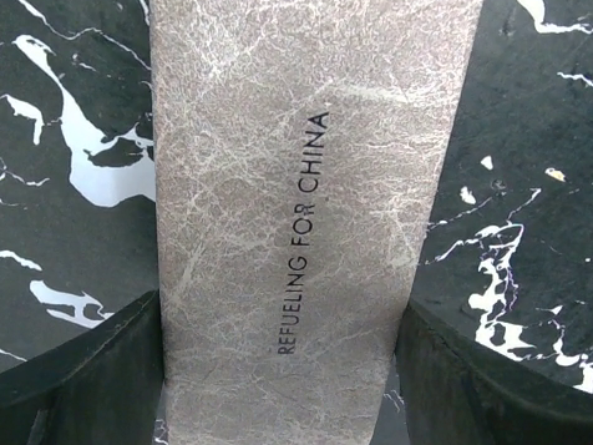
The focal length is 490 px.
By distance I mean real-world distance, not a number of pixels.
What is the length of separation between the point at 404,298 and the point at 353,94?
55 mm

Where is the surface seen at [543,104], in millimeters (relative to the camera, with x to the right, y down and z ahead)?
(73, -35, 146)

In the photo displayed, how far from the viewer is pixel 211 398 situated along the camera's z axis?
134 mm

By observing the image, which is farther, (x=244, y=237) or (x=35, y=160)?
(x=35, y=160)

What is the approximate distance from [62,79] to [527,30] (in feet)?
0.411

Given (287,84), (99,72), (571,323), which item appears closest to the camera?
(287,84)

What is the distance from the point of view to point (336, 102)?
0.103 meters

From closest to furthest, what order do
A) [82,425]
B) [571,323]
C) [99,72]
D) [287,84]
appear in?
1. [82,425]
2. [287,84]
3. [99,72]
4. [571,323]

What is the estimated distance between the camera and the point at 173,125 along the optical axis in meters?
0.101

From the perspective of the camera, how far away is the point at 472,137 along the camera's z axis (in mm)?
148

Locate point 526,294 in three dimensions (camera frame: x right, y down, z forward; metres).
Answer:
(0.084, 0.026, 0.178)

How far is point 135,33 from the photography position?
12.4cm

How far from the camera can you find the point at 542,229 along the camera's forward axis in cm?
16.6

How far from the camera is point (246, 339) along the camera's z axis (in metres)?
0.127

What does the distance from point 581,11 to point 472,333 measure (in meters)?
0.111

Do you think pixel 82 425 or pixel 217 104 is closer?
pixel 82 425

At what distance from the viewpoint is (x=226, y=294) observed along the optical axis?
12.0cm

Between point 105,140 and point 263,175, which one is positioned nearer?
point 263,175

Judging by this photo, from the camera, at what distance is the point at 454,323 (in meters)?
0.180

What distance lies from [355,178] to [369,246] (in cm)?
1.8

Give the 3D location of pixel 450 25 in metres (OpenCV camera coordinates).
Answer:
(0.031, -0.039, 0.099)

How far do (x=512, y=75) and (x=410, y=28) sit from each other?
58 mm

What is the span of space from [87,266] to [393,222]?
97 mm
